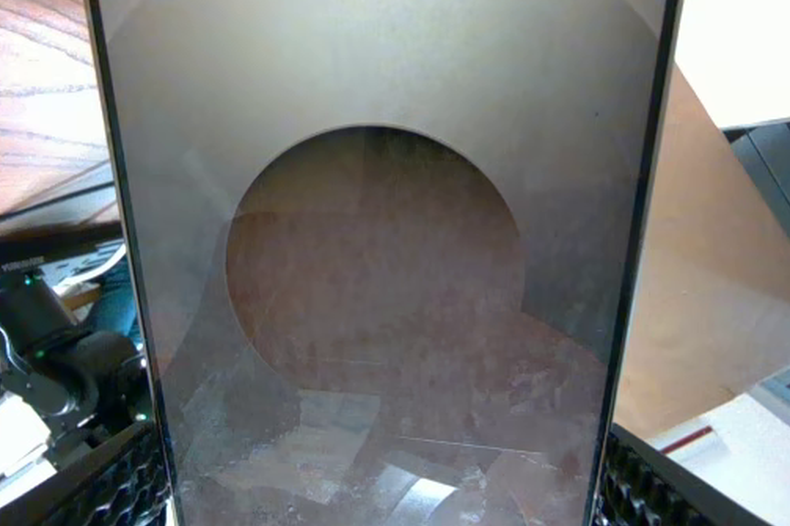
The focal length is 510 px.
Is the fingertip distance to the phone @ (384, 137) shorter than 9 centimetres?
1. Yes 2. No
1. Yes
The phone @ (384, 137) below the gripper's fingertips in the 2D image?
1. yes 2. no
2. no
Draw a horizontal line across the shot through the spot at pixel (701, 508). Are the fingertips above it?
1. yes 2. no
1. yes
